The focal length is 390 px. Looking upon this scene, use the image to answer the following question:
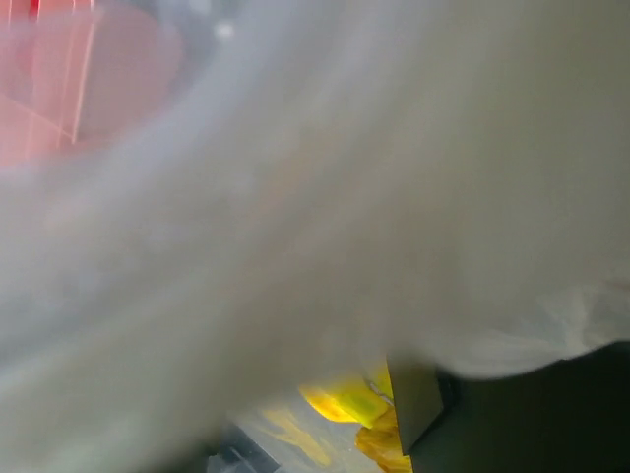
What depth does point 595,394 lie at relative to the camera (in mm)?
38

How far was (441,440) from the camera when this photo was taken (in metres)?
0.075

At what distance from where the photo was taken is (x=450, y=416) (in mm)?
68

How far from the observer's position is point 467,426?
6.4 centimetres

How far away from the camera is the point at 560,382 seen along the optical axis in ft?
0.141

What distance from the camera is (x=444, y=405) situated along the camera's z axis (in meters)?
0.071

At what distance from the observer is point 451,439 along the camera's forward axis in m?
0.071

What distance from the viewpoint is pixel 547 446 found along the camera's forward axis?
0.149 ft

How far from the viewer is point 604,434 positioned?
0.037 m
